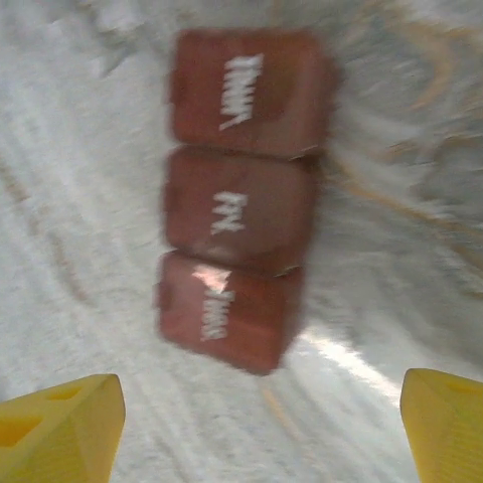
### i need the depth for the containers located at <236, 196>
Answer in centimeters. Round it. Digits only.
10

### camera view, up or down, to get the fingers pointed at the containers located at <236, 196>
up

